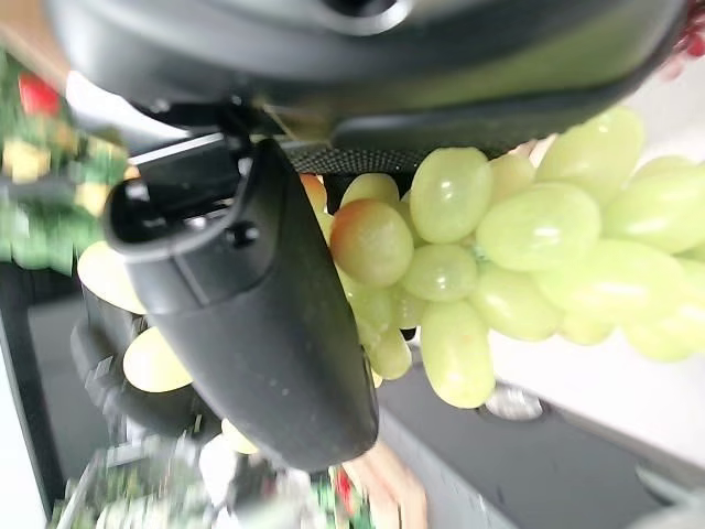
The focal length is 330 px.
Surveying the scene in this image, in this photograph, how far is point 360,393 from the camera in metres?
0.091

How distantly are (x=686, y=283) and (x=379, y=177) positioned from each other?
0.085 meters

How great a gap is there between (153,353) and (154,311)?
5.3 cm

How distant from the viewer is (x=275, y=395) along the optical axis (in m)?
0.071

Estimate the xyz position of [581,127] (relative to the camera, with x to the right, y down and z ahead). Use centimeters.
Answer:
(6.0, -3.8, 8.7)

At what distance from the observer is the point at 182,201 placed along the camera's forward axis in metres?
0.061

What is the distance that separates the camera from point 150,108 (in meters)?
0.050

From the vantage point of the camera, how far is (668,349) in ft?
0.276

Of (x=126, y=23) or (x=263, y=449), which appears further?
(x=263, y=449)

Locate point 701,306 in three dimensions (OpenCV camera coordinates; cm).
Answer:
(8.3, 0.8, 7.8)

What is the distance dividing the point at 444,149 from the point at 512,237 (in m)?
0.028

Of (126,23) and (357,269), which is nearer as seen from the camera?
(126,23)

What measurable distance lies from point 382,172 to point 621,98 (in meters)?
0.065

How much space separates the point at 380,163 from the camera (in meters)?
0.092

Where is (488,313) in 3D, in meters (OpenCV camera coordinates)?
(0.039, 0.011, 0.094)

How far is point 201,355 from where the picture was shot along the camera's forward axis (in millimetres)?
62

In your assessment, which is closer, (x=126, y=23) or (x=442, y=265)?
(x=126, y=23)

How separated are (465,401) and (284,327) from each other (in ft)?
0.208

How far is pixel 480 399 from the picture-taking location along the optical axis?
0.097m

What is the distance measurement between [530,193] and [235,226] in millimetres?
71

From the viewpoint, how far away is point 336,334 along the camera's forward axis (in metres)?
0.077
